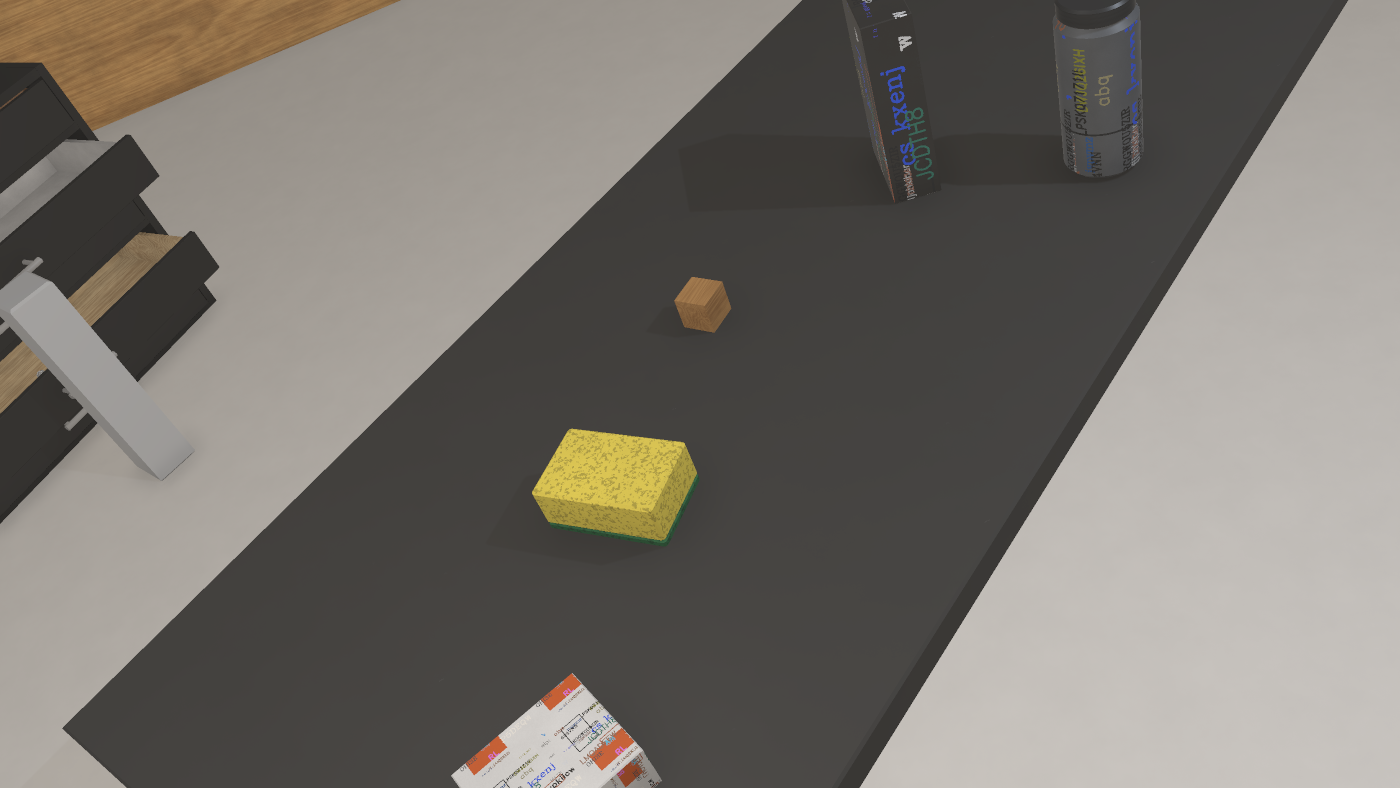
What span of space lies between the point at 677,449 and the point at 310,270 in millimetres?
1758

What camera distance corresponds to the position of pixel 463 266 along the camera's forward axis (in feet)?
7.351

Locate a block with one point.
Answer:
[703,304]

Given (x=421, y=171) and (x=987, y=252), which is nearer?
(x=987, y=252)

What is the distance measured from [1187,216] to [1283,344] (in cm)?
78.9

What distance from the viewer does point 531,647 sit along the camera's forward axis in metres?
0.788

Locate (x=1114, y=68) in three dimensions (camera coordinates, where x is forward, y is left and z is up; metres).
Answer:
(0.885, -0.306, 0.240)

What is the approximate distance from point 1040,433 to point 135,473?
1758mm

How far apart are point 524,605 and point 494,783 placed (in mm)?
156

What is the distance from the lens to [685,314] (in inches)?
37.80

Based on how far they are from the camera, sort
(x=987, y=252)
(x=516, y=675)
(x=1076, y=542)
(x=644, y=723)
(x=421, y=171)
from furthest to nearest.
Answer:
(x=421, y=171), (x=1076, y=542), (x=987, y=252), (x=516, y=675), (x=644, y=723)

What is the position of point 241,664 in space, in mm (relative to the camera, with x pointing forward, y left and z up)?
(849, 325, -192)

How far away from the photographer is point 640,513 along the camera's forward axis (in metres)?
0.795

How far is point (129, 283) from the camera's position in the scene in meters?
2.288

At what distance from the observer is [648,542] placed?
0.820 metres

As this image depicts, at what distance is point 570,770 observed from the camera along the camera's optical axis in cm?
67.2

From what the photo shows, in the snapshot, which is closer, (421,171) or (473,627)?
(473,627)

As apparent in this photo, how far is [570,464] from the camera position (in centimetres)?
84.0
